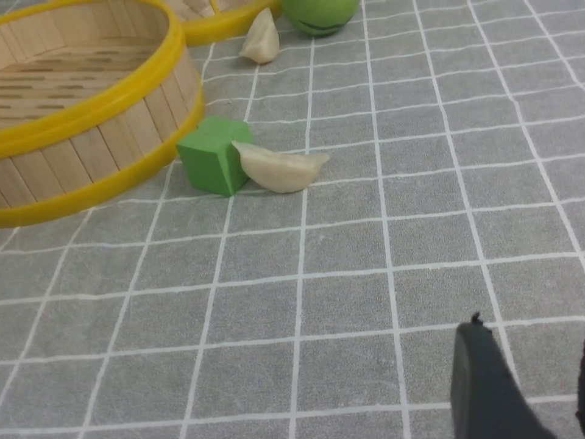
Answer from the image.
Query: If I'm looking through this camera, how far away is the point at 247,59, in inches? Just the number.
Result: 20
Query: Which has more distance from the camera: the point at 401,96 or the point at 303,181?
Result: point at 401,96
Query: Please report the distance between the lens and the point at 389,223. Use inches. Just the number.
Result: 13
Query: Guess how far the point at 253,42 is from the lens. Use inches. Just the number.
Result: 19
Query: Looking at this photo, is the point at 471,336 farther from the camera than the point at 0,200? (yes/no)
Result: no
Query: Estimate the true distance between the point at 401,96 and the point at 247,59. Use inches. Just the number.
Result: 6
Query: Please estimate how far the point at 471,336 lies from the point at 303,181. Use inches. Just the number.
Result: 10
